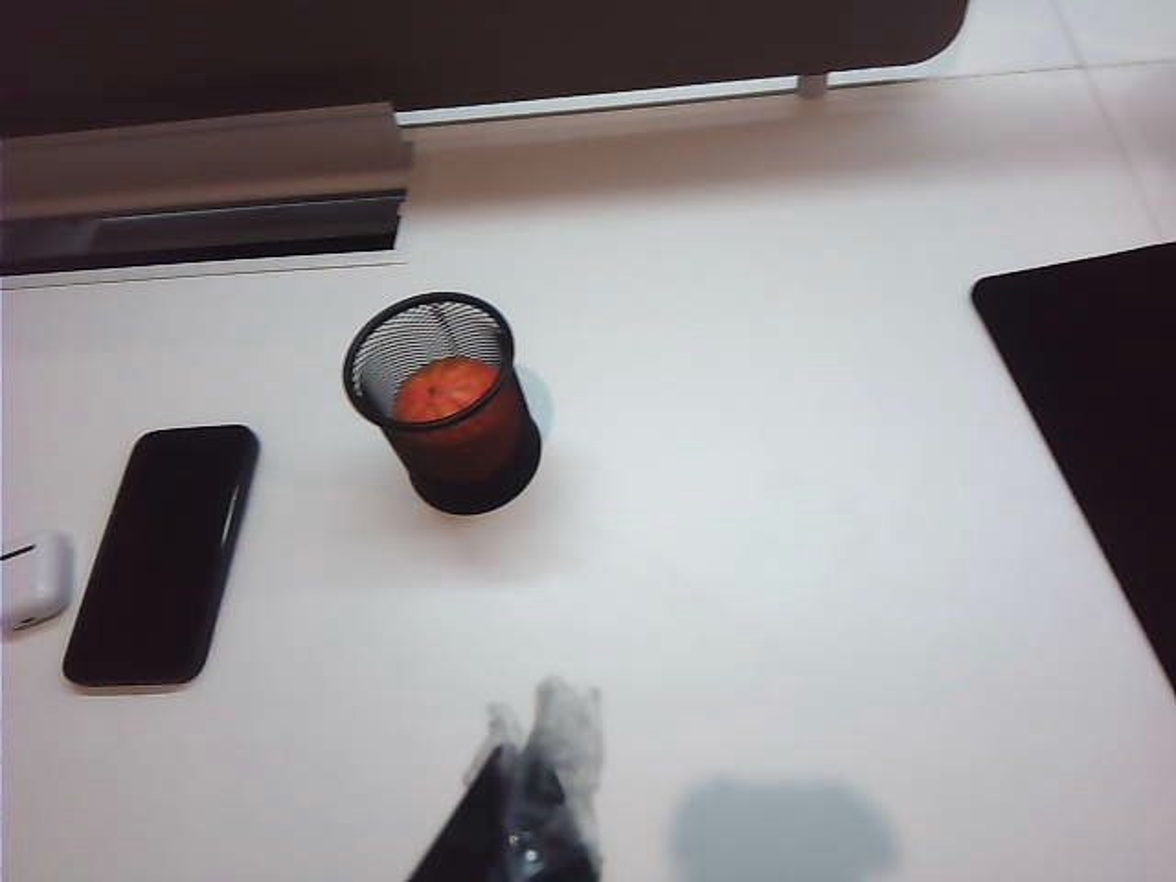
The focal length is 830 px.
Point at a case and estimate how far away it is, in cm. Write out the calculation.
Pixel: (33, 581)
Endpoints: (36, 533), (36, 621)
Apparent size = 621 - 533 = 88 px
True size: about 5.5 cm
Depth = focal length * true size / apparent size = 830 * 5.5 / 88 = 51.9 cm
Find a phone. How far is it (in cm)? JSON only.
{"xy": [162, 554], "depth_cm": 49.6}
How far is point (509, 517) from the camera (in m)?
0.492
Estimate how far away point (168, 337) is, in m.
0.614
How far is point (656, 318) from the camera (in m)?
0.562
